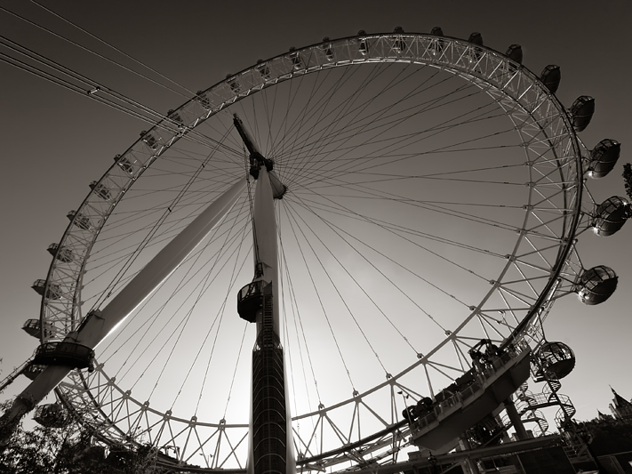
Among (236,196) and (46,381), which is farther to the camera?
(236,196)

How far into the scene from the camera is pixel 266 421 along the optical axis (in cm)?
1266

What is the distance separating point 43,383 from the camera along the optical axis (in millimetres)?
20033

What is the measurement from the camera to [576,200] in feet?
71.5

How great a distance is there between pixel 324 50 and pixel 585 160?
2102 centimetres

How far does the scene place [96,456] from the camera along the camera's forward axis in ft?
61.0

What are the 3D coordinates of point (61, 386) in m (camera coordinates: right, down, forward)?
(-21.05, 12.32, 29.24)

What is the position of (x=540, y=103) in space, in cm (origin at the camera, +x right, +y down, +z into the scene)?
(1572, -936, 2592)

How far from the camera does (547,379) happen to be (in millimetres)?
19302

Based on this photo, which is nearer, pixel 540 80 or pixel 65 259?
pixel 540 80

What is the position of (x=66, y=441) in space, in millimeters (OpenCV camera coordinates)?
(-11065, 9026, 15652)

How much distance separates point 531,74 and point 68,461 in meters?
35.0

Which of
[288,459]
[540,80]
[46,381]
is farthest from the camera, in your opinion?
[540,80]

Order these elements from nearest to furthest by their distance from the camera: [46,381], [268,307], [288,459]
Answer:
[288,459], [268,307], [46,381]

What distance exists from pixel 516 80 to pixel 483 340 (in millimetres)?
19247

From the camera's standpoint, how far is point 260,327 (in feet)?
53.3

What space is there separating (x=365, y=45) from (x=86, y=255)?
31221 millimetres

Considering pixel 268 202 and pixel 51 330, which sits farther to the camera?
pixel 51 330

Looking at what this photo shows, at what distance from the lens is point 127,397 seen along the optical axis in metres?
30.3

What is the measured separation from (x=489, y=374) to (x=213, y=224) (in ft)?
63.6

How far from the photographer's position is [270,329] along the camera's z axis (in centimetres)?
1559

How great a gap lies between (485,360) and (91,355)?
23.1m

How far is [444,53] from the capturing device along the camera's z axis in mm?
28839
